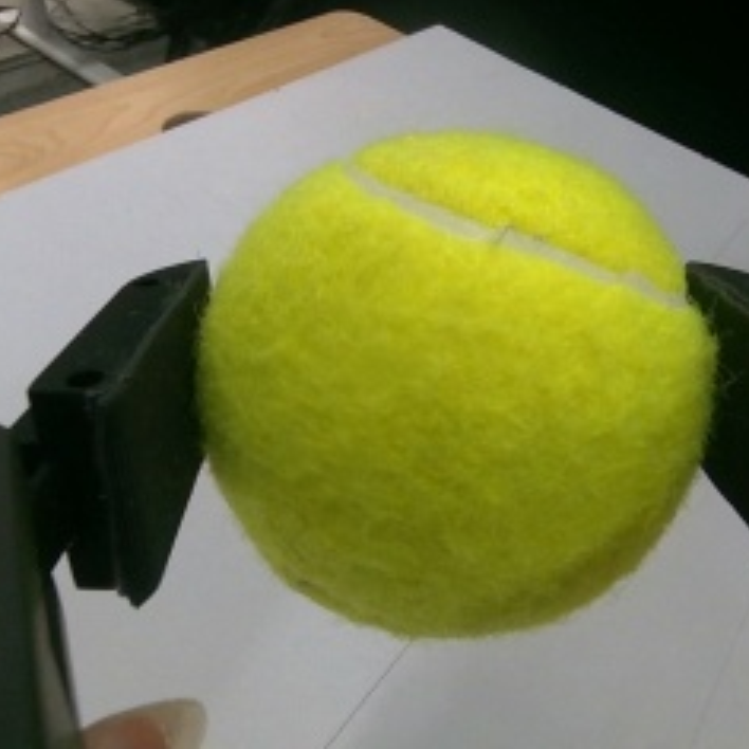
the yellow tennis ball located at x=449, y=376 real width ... 67 mm
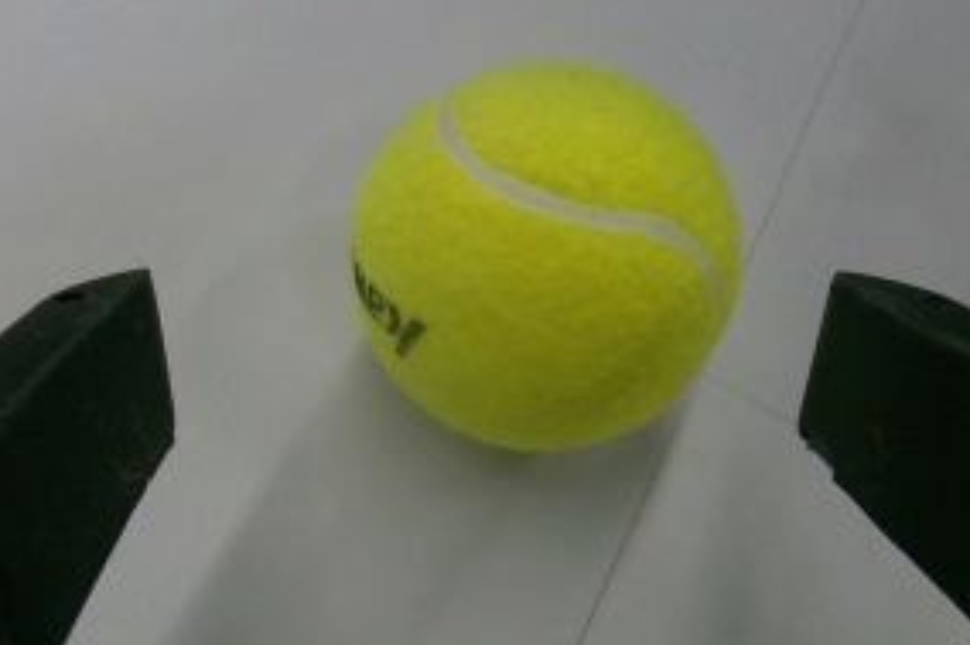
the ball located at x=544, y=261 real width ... 60 mm
